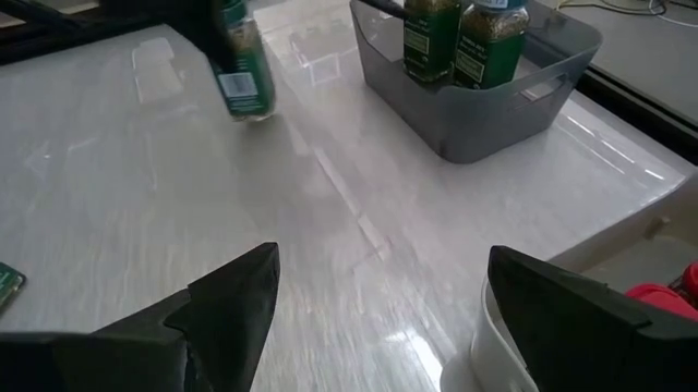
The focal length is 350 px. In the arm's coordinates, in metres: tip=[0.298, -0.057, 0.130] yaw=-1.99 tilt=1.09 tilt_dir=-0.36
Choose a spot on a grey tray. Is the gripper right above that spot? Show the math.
Grey tray: pixel (469, 121)
Spot straight below the gripper: (391, 378)
Gap right in the image ~ 0.071 m
Gap up in the image ~ 0.161 m
Image right, in the arm's axes = (cos(yaw), sin(yaw)) = (cos(-1.99), sin(-1.99)) = (-0.407, -0.913)
Image up, in the arm's axes = (-sin(yaw), cos(yaw)) = (0.913, -0.407)
Move = gap right * image right + gap up * image up = 0.071 * (-0.407, -0.913) + 0.161 * (0.913, -0.407) = (0.118, -0.130) m
Target = tip + move = (0.298, -0.057) + (0.118, -0.130) = (0.416, -0.187) m
Distance to move = sqrt(0.118**2 + (-0.130)**2) = 0.176 m
Lined up (within 0.02 m)? 0.176 >= 0.02, so no
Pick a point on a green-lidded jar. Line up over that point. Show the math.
Green-lidded jar: pixel (495, 17)
Spot straight below the gripper: (391, 378)
Gap right in the image ~ 0.101 m
Gap up in the image ~ 0.233 m
Image right, in the arm's axes = (cos(yaw), sin(yaw)) = (cos(-1.99), sin(-1.99)) = (-0.407, -0.913)
Image up, in the arm's axes = (-sin(yaw), cos(yaw)) = (0.913, -0.407)
Move = gap right * image right + gap up * image up = 0.101 * (-0.407, -0.913) + 0.233 * (0.913, -0.407) = (0.172, -0.187) m
Target = tip + move = (0.298, -0.057) + (0.172, -0.187) = (0.470, -0.244) m
Distance to move = sqrt(0.172**2 + (-0.187)**2) = 0.254 m
Lined up before the move (within 0.02 m)? 0.254 >= 0.02, so no
